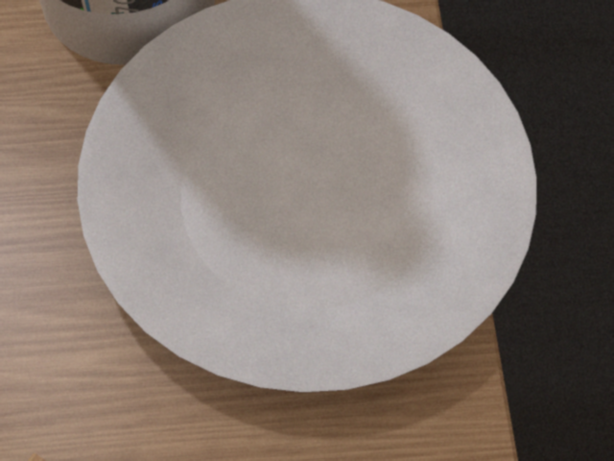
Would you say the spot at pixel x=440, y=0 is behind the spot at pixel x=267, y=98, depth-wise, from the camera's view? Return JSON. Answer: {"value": true}
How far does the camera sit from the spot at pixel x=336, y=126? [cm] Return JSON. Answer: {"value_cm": 52.4}
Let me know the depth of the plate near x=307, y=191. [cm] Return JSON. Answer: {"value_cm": 50.8}
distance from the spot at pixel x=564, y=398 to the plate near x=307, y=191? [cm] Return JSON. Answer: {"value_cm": 92.7}
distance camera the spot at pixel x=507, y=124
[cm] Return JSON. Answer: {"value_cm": 50.6}
